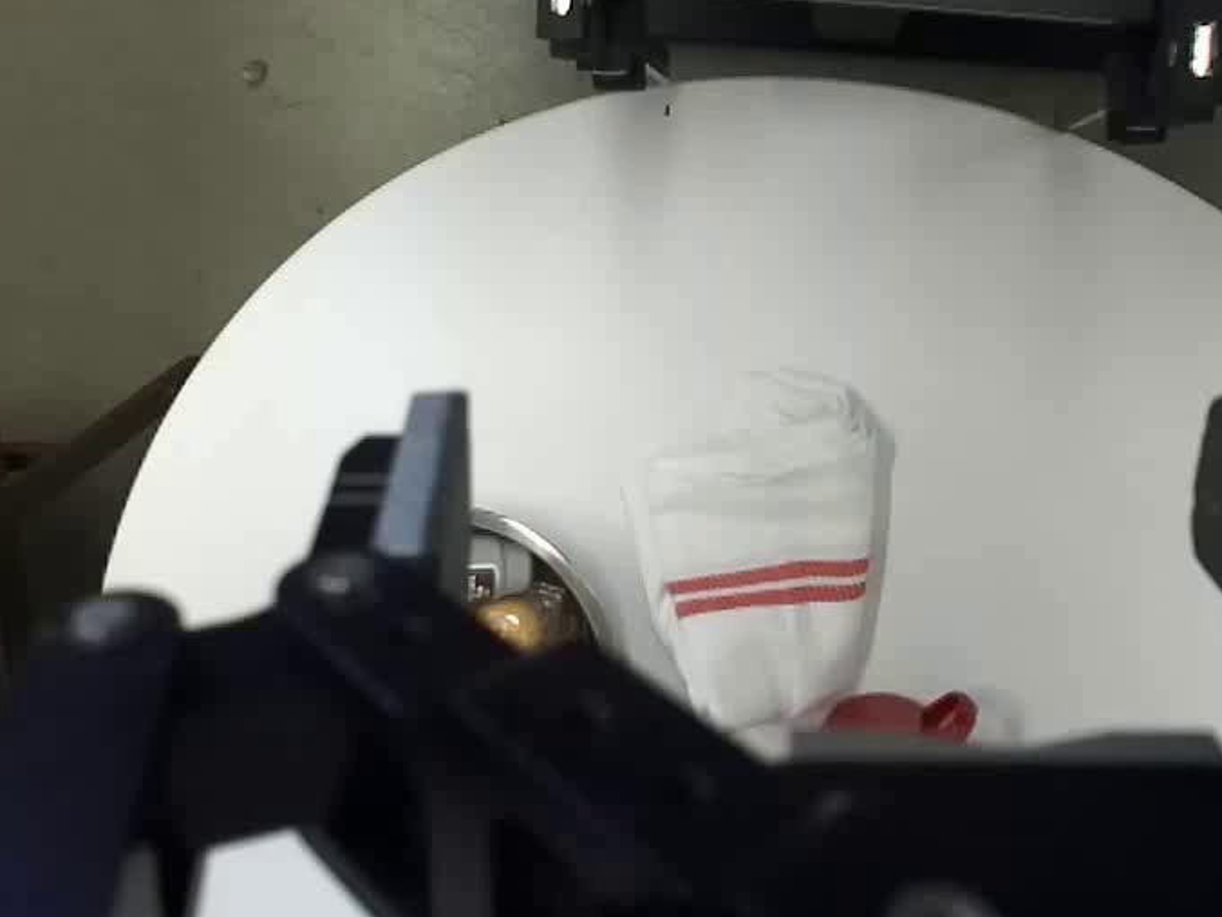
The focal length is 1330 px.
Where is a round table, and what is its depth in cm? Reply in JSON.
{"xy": [868, 225], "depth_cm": 67.8}
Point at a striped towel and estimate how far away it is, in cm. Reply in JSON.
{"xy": [765, 554], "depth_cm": 67.5}
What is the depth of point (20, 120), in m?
1.739
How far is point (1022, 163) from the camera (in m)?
0.657
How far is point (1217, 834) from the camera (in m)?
0.090
